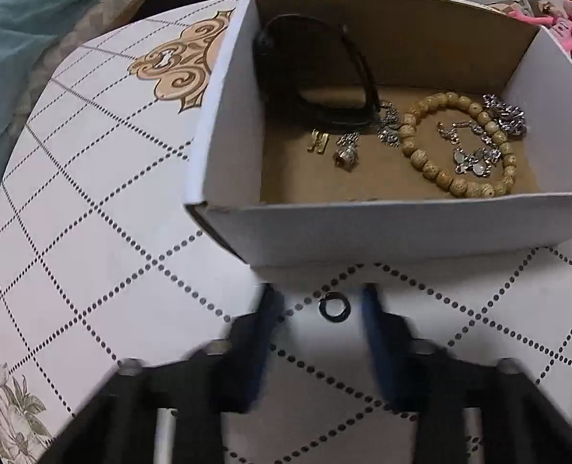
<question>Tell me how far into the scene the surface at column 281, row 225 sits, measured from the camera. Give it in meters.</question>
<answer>0.080 meters or so.</answer>
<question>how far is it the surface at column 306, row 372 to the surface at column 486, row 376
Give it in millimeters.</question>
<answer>Approximately 76 millimeters.</answer>
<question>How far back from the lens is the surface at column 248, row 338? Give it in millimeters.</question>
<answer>It's about 88 millimeters away.</answer>
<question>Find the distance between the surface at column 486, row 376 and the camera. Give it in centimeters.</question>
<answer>Its depth is about 6.3 centimeters.</answer>
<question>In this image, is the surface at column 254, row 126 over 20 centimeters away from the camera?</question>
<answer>No</answer>
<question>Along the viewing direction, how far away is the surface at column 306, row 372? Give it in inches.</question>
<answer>It's roughly 4.7 inches from the lens.</answer>
